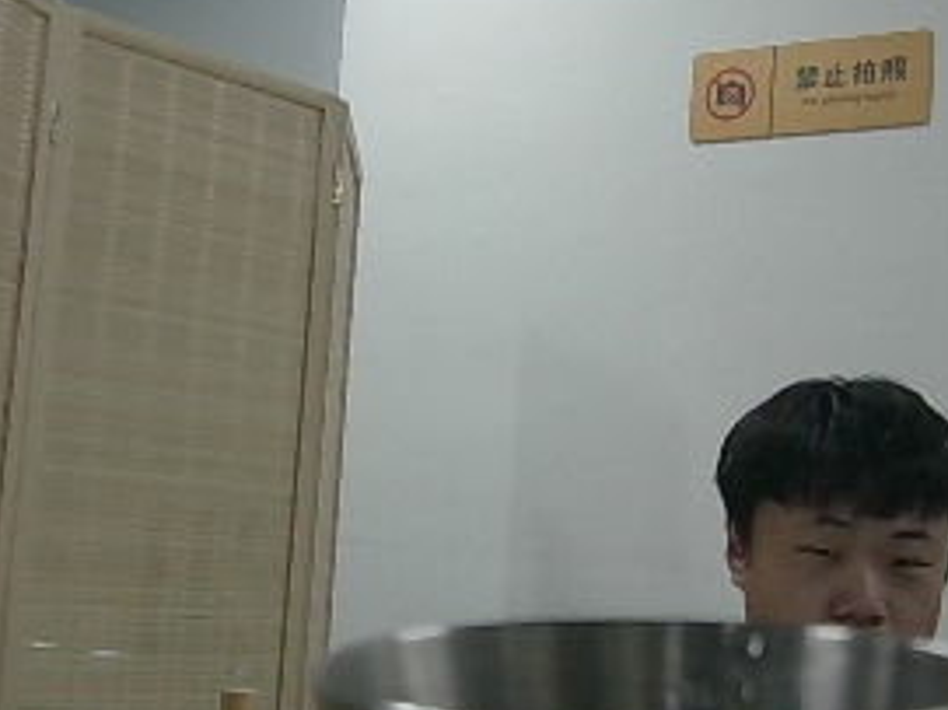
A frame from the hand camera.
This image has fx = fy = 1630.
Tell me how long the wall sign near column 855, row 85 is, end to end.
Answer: ~38.1cm
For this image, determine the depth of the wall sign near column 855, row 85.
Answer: ~252.1cm
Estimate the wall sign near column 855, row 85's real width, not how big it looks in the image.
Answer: ~14.2cm
